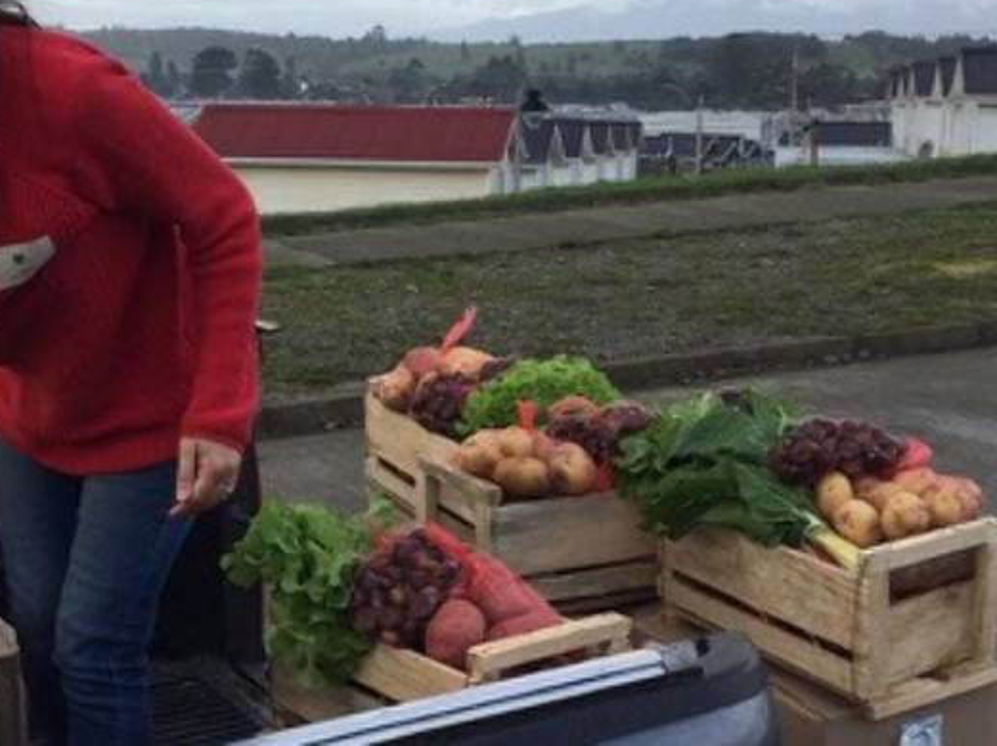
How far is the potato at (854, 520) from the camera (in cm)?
368.4
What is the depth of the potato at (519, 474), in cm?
398.0
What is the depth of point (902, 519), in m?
3.684
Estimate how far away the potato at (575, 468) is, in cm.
399.0
